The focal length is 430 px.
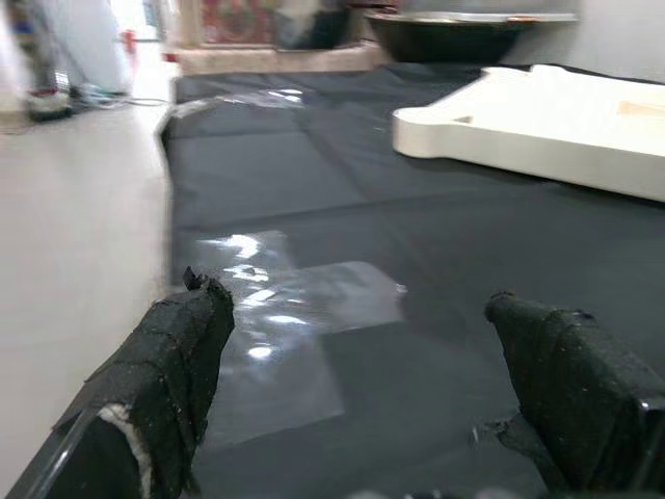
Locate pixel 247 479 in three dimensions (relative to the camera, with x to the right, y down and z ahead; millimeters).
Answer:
(-27, 69, 127)

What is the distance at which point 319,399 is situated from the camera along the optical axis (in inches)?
6.03

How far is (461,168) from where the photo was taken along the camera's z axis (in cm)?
36.2

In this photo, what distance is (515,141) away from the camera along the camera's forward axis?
351mm

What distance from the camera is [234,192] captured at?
11.91 inches

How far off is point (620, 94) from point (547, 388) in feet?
1.758

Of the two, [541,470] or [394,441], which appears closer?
[541,470]

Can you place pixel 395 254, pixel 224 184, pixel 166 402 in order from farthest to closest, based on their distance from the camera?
1. pixel 224 184
2. pixel 395 254
3. pixel 166 402

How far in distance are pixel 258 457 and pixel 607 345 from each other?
106mm

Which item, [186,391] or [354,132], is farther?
[354,132]

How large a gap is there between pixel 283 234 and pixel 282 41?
2.763 ft

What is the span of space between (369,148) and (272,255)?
19.6cm

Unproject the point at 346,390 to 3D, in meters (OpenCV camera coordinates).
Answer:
(0.003, 0.053, 0.157)

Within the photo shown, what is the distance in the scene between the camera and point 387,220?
275mm

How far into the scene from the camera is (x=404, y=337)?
0.598 feet

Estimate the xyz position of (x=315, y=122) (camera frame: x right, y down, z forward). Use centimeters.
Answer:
(-2.4, -13.7, 45.9)

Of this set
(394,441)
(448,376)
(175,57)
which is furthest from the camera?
(175,57)

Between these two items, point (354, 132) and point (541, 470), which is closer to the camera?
point (541, 470)

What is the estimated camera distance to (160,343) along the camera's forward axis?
0.231 ft

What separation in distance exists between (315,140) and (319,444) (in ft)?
1.035

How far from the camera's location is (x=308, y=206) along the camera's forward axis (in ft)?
0.949

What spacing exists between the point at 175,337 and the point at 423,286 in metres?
0.158

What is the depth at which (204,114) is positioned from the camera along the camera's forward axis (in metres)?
0.468
